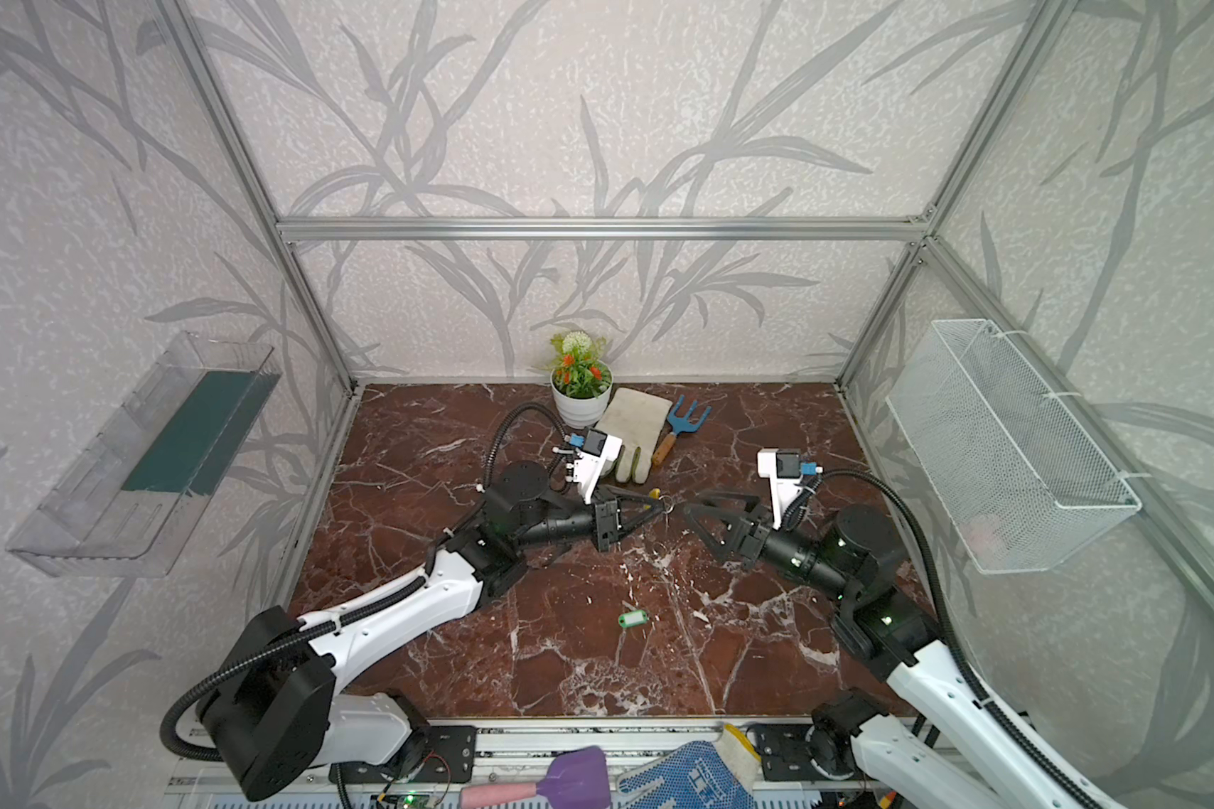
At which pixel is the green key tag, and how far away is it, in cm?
(629, 619), 87.9 cm
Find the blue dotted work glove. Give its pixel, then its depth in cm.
(712, 783), 72.4 cm
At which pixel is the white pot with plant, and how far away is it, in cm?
(582, 377), 102.8 cm
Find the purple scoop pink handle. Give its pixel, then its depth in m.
(578, 780), 0.726 m
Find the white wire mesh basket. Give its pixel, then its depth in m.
(1007, 492), 0.797 m
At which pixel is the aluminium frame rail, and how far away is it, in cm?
(288, 227), 95.9 cm
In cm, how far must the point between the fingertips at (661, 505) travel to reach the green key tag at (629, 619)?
29.1
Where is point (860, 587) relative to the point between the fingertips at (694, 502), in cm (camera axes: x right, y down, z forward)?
14.0, 6.7, -14.1
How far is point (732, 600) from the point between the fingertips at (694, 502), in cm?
32.2
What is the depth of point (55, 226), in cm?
57.9
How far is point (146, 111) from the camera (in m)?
0.704
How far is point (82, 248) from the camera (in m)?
0.609
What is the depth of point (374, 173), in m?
0.909
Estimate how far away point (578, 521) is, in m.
0.643
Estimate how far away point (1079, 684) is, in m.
0.706
